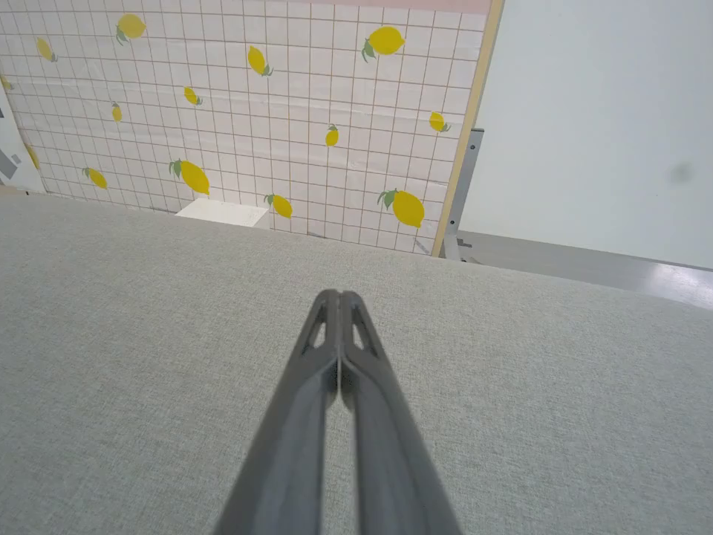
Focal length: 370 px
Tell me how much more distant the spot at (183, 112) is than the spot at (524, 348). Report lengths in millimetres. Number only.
561
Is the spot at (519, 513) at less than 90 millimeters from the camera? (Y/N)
N
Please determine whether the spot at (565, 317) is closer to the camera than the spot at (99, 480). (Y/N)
N
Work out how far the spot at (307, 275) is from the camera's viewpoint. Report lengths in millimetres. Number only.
376
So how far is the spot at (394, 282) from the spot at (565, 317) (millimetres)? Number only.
164
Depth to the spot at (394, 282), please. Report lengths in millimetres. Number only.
385
